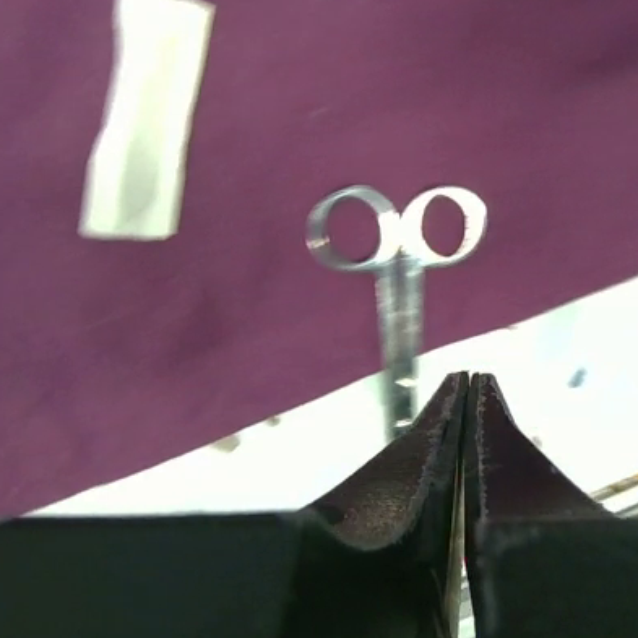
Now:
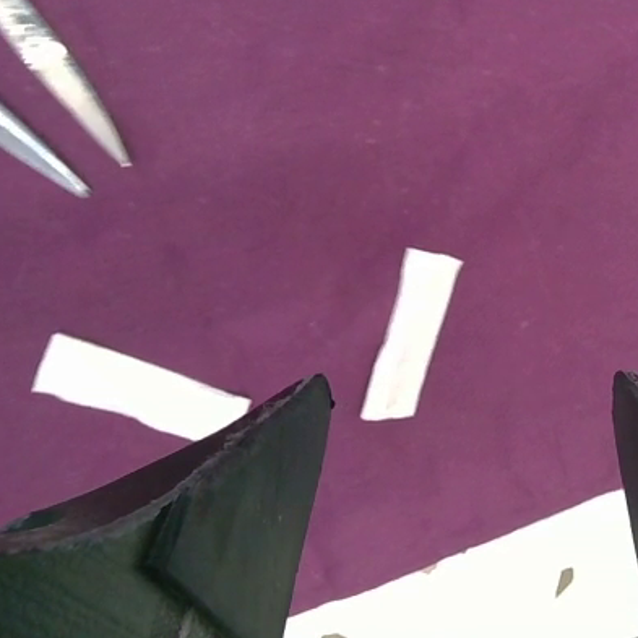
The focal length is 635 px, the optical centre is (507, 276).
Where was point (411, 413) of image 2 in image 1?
[167, 231]
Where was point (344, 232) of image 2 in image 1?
out of view
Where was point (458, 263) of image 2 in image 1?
[207, 14]
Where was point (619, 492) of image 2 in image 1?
[471, 346]
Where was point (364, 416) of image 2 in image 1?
[85, 231]
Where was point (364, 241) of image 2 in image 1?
out of view
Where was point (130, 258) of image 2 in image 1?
out of view
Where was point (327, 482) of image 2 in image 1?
[53, 328]
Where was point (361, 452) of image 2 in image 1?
[98, 285]
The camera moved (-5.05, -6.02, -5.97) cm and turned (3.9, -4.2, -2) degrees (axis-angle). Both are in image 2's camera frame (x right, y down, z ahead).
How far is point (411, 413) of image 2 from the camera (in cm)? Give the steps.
Same point in image 1: (167, 231)
Lens distortion: small
With the camera's turn undone = (167, 231) rotated by (-3.9, 4.2, 2) degrees = (227, 265)
Parallax in x = 227 - 411 = -184 px
Pixels from centre = 227 - 507 = -280 px
Depth = (focal length · move right - pixels from centre · move ahead) / parallax = (635 · (-5.05) - (-280) · (-5.97)) / (-184) = (-3206.75 - 1671.6) / (-184) = -4878.35 / (-184) = 26.5 cm
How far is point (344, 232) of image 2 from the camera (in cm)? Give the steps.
Same point in image 1: out of view, so can't triangulate
Estimated depth ≈ 23.7 cm
